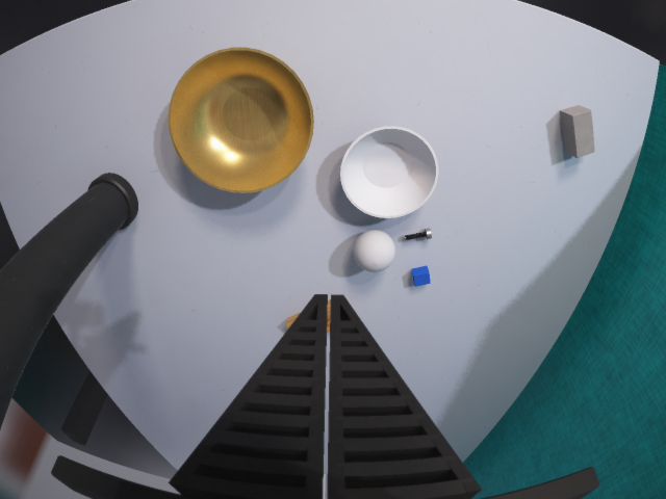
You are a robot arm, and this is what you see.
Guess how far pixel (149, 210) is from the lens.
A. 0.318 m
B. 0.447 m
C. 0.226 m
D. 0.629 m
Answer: B
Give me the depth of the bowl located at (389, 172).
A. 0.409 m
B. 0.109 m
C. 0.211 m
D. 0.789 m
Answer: A
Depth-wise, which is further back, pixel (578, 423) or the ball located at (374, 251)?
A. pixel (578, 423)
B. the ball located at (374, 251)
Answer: A
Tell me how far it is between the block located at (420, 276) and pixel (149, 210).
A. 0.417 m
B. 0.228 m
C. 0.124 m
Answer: A
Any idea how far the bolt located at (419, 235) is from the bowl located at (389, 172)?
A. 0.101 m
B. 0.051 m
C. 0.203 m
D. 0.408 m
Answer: A
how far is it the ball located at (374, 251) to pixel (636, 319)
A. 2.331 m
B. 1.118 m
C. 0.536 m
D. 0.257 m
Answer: C
